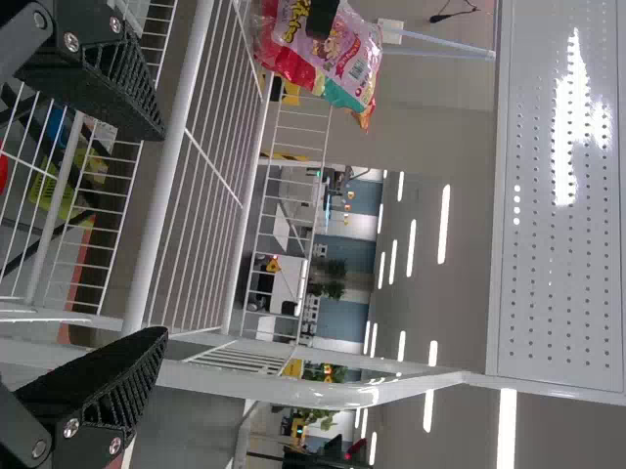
Estimate depth: the spot at pixel (578, 117). Answer in mm.
560 millimeters
Estimate depth: the spot at pixel (532, 302). Answer in mm.
507 millimeters
Estimate depth: the spot at pixel (555, 375). Answer in mm.
488 millimeters
Estimate depth: the spot at pixel (393, 142). Answer in mm.
2026 millimeters
Estimate depth: the spot at pixel (423, 96). Answer in mm.
1669 millimeters
Estimate depth: the spot at pixel (604, 132). Answer in mm.
556 millimeters
I want to know how far the spot at pixel (335, 18) is from the camera. Answer in mm.
483 millimeters
